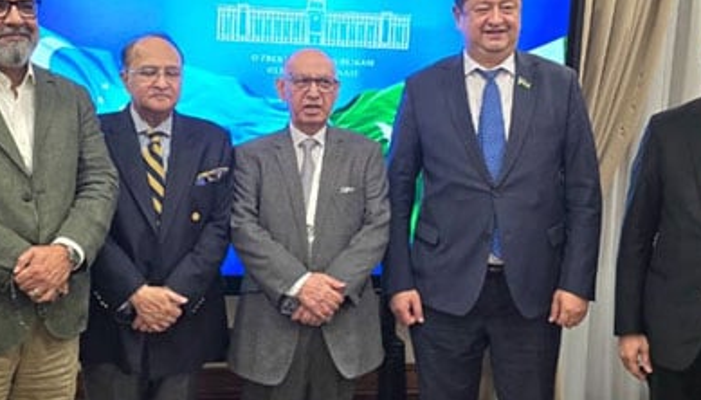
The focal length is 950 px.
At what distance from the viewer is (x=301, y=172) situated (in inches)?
104

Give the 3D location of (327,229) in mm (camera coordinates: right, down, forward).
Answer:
(-66, 81, 2615)

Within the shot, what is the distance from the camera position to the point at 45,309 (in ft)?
7.32

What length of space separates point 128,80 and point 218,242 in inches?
19.8

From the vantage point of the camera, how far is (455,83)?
8.67 feet

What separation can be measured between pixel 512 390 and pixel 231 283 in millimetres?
956

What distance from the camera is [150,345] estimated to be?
2.54 m

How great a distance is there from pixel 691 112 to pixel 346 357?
43.6 inches

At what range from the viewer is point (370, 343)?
267 cm

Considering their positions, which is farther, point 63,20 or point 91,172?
point 63,20

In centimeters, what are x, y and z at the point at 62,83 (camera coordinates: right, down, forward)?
(-74, -30, 238)

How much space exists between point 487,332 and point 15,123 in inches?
54.2

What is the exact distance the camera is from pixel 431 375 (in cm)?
268

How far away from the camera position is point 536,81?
8.67ft

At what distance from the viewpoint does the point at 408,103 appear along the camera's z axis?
269 centimetres

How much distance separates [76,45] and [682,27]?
2361 millimetres

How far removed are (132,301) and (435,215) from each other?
2.78 feet

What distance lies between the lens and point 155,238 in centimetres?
253

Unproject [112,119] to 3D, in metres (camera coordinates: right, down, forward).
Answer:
(-0.65, -0.22, 2.57)
